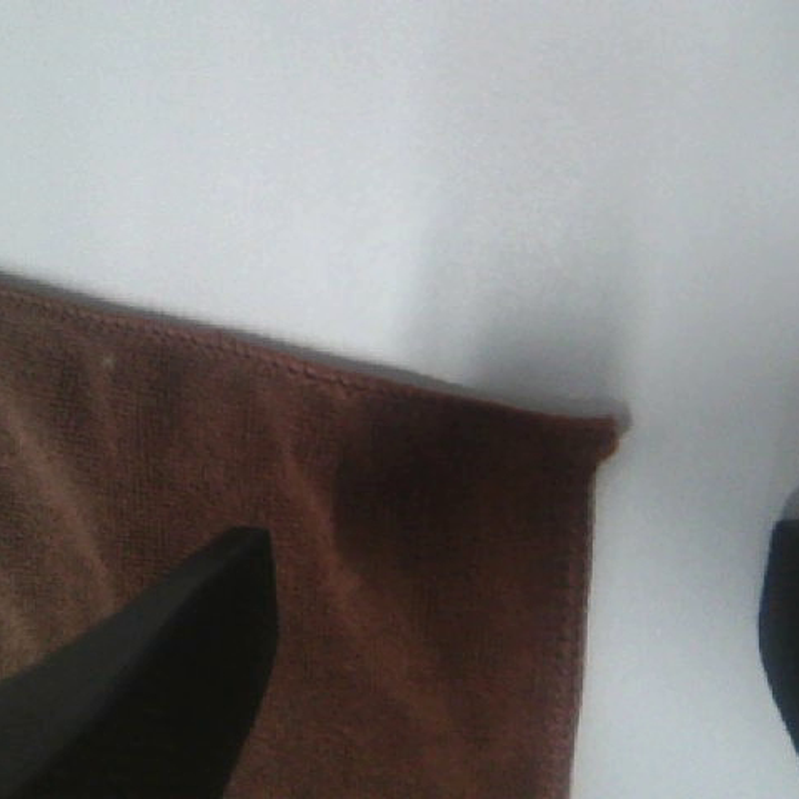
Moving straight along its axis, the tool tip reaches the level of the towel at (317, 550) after 0.020 metres.
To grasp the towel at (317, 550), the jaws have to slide left.
